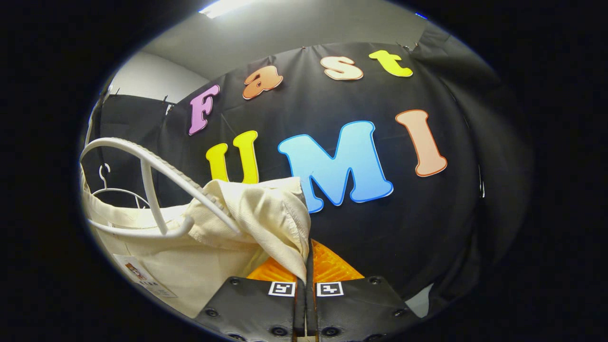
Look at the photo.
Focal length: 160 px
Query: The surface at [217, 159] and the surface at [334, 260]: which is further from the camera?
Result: The surface at [217, 159].
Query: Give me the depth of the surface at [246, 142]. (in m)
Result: 0.617 m.
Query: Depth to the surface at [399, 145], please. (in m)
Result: 0.468 m.
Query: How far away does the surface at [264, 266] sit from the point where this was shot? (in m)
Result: 0.087 m.
